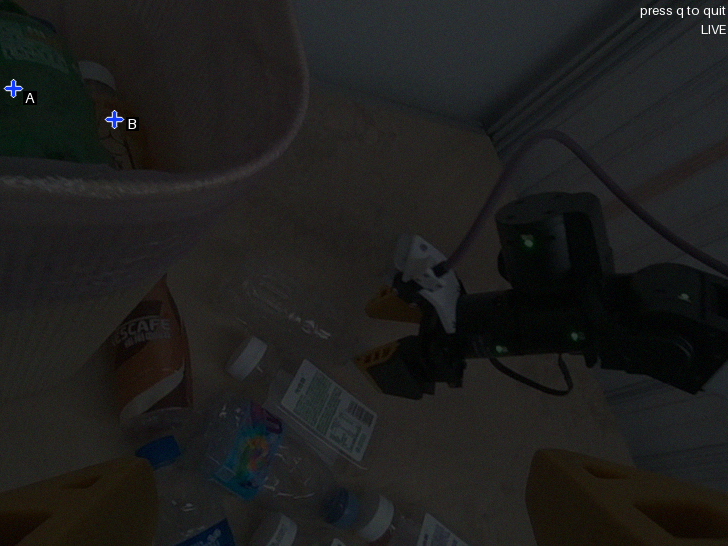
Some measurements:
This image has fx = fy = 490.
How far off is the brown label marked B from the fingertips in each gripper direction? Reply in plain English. 0.128m to the left, 0.042m up and 0.223m forward, relative to the hand.
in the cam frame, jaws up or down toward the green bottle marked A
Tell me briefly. Up.
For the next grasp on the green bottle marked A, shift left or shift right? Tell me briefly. My answer: left.
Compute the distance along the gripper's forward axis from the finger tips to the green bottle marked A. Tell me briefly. 0.149m ahead.
